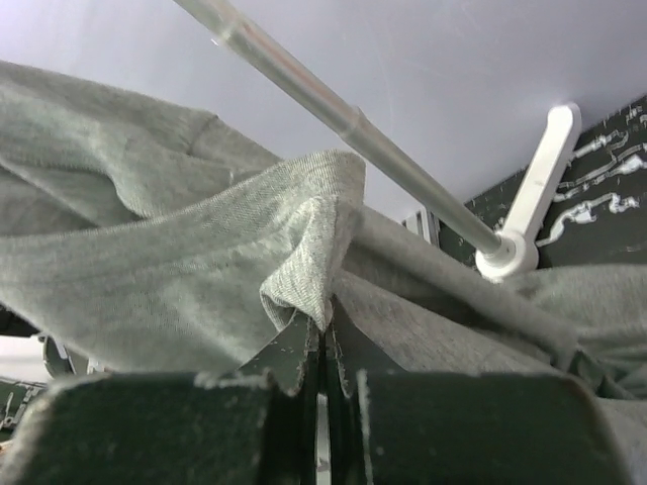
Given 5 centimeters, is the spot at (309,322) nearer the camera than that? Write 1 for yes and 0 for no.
0
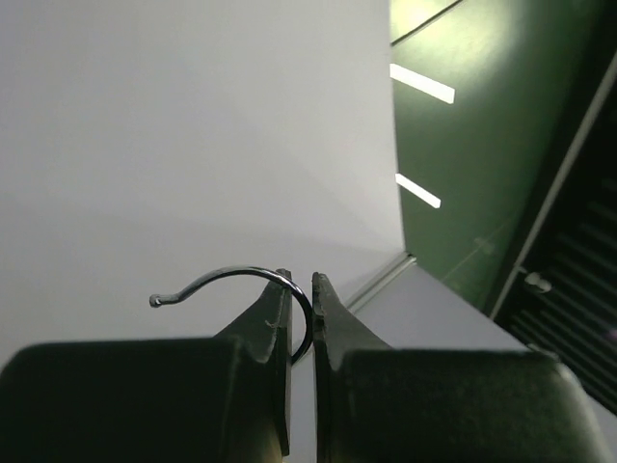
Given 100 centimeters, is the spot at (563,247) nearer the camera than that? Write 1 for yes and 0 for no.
0
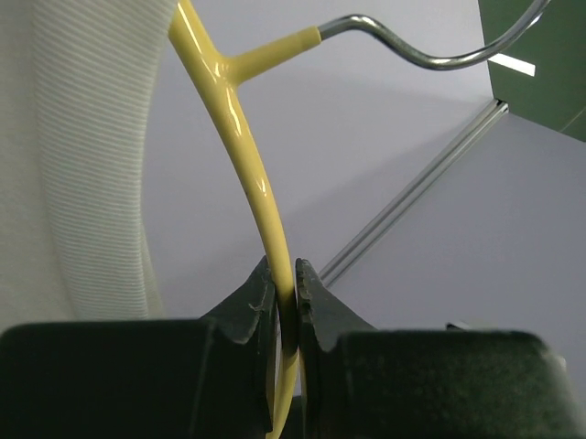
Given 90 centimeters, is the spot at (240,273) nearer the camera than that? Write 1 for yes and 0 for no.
1
